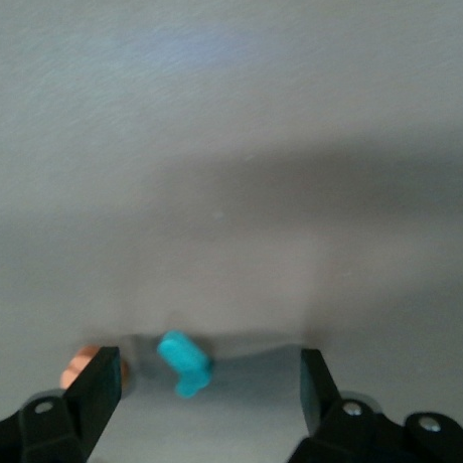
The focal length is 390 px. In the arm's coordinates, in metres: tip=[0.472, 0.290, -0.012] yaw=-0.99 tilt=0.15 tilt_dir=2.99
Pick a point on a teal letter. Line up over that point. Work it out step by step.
Teal letter: pixel (185, 363)
Going straight down, the gripper lands at: (213, 364)
Offset right in the picture ≈ -0.009 m
Offset up in the picture ≈ 0.007 m
Picture right, in the arm's axes = (cos(yaw), sin(yaw)) = (cos(-0.99), sin(-0.99)) = (0.549, -0.836)
Picture up, in the arm's axes = (-sin(yaw), cos(yaw)) = (0.836, 0.549)
Move = offset right × picture right + offset up × picture up = -0.009 × (0.549, -0.836) + 0.007 × (0.836, 0.549) = (0.001, 0.011) m
Goal = tip + move = (0.472, 0.290) + (0.001, 0.011) = (0.473, 0.301) m
Length of the move = √(0.001² + 0.011²) = 0.011 m
Lined up already (within 0.02 m)? 0.011 < 0.02, so yes
